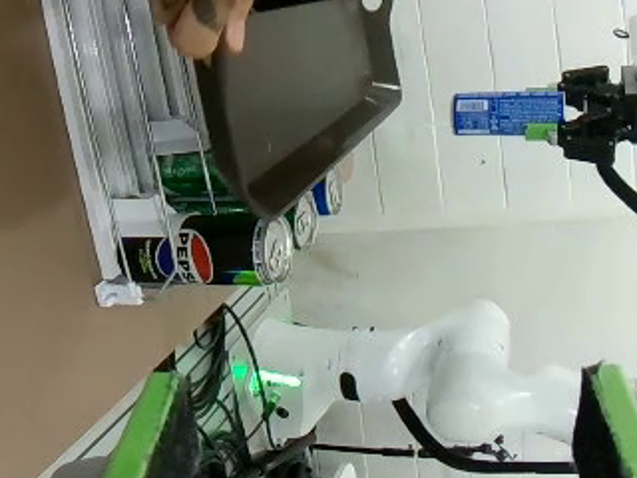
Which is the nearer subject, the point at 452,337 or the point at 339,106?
the point at 339,106

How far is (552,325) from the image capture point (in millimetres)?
2030

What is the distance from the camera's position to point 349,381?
107.2cm

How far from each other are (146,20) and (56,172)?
0.589 feet

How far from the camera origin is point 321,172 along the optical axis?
0.60 metres

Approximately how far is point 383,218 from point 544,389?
1.26 meters

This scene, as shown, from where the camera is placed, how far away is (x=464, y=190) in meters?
2.04

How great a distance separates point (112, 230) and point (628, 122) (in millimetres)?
546

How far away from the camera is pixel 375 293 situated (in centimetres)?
222.5

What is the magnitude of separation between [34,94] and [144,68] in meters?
0.14

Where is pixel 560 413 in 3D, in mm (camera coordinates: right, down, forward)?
(335, 246, 949)

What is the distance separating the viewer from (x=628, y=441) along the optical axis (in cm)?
12.0

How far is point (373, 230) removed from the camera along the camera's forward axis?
85.34 inches

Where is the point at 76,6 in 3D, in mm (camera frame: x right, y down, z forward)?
(-190, -180, 523)

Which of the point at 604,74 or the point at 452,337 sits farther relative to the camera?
the point at 452,337

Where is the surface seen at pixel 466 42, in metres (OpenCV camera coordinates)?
(0.414, -0.533, 1.912)

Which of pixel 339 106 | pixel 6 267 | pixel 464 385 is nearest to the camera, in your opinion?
pixel 6 267

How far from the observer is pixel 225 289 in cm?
77.7

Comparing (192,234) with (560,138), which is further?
(560,138)

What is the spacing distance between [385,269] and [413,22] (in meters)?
0.74

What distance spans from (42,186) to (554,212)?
1.68 meters

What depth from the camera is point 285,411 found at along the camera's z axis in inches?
43.98

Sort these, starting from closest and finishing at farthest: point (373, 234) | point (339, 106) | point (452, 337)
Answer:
point (339, 106) → point (452, 337) → point (373, 234)
